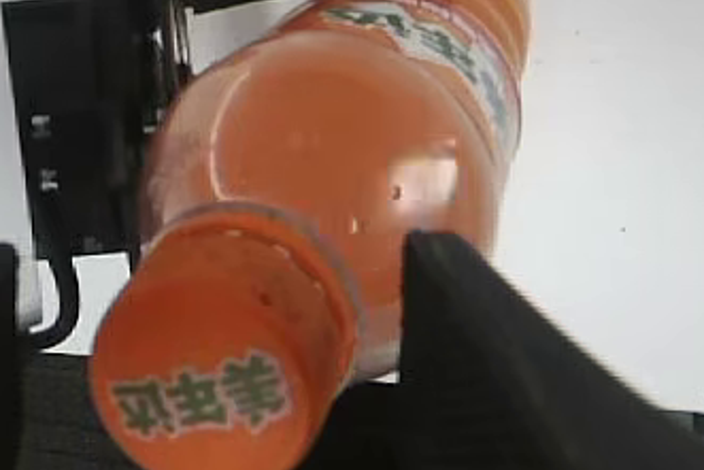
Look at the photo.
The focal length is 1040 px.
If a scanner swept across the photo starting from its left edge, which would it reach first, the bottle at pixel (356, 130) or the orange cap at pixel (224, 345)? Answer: The orange cap
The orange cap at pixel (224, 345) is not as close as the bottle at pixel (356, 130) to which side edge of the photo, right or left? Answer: Right
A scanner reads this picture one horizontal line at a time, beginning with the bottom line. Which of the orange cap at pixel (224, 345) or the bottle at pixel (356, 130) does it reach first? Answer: The orange cap
